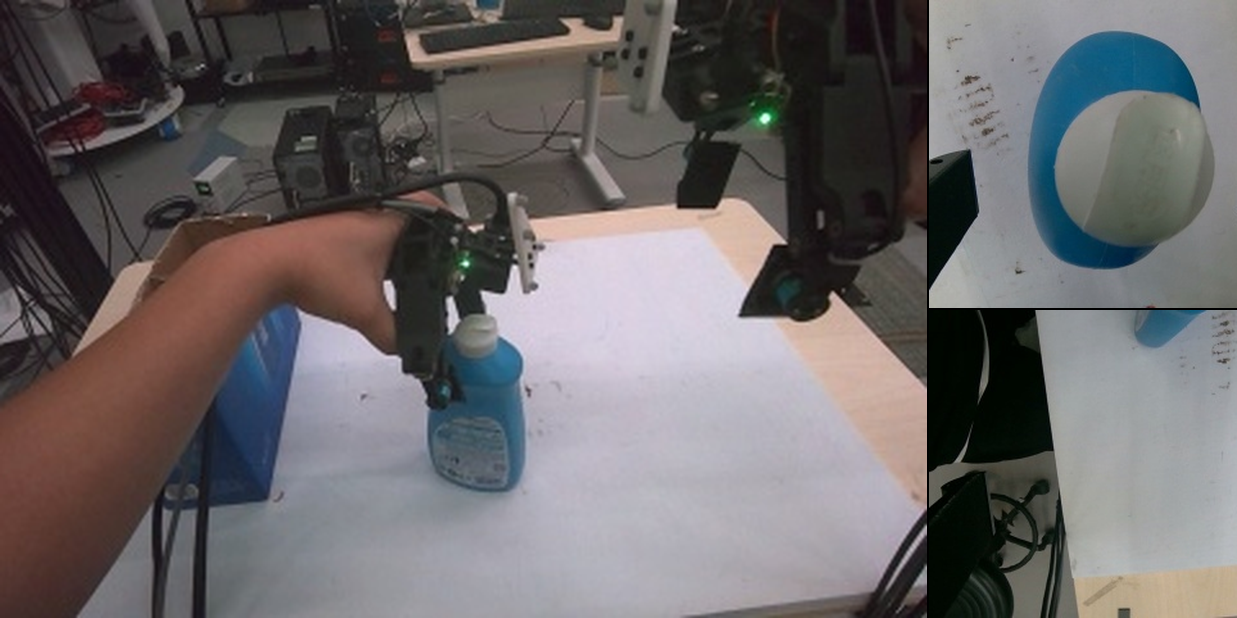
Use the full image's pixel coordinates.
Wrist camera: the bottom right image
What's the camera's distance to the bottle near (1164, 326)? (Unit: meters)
0.262 meters
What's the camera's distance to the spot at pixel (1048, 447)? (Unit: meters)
0.575 meters
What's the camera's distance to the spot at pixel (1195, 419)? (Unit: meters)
0.381 meters
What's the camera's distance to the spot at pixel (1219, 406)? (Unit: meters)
0.375 meters
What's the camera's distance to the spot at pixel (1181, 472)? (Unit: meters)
0.401 meters
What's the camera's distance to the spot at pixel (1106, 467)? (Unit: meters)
0.403 meters
